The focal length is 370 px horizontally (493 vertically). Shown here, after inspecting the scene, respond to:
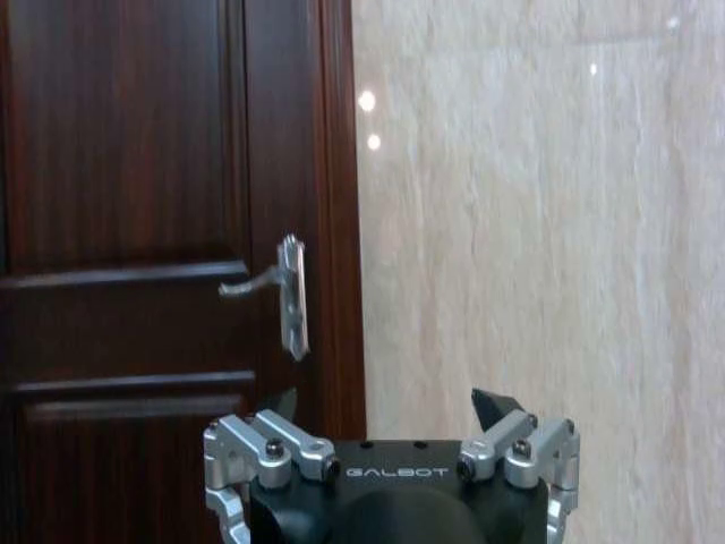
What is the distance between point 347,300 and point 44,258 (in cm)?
52.0

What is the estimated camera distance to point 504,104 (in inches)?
19.27

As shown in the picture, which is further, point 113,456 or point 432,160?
point 113,456

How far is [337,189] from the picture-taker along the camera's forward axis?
488 mm

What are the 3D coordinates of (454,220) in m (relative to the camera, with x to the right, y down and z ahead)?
(0.121, -0.058, 0.495)

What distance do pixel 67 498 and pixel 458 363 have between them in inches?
25.87

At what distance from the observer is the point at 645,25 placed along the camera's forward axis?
474mm

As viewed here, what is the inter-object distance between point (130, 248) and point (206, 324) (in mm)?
158

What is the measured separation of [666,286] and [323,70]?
1.632 feet

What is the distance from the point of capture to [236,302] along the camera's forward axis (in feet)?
1.910

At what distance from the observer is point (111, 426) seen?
0.600 meters

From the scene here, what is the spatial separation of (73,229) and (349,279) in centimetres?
47.8

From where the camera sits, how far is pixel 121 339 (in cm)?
59.6

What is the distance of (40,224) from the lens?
1.992ft

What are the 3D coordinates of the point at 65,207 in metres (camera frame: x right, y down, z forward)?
(-0.491, -0.086, 0.605)

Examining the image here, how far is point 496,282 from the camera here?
0.489m

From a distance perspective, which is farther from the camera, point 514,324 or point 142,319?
point 142,319

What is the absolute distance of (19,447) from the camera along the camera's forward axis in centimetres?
61.9

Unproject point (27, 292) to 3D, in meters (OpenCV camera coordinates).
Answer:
(-0.558, 0.019, 0.611)

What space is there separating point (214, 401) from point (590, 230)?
0.579 meters
